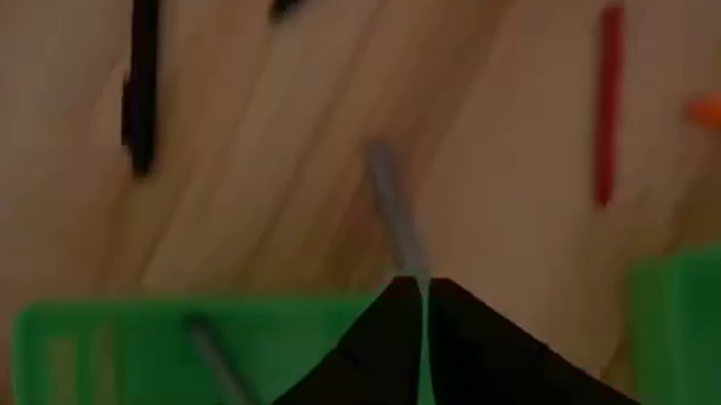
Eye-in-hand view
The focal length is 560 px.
Which way do you tap the red crayon at (609, 101), right or left in this view, to open the gap between it and the thin grey stick at (392, 213)?
Right

Which word, right or left, makes 'the red crayon at (609, 101) is not to the ___ of the gripper' false from the camera's view?
Right

